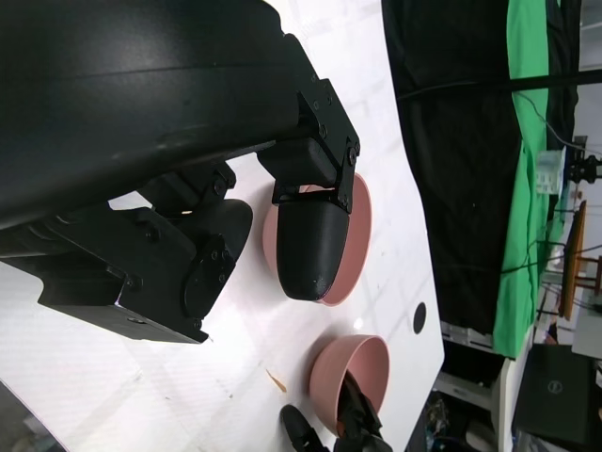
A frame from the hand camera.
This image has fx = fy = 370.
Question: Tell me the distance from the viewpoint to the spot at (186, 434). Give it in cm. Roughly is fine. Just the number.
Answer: 30

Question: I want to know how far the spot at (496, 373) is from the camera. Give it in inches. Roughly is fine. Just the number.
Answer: 51

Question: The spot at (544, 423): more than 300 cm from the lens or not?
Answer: No

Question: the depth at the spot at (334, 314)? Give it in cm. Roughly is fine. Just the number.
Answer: 46

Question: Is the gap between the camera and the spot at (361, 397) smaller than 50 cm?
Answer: Yes

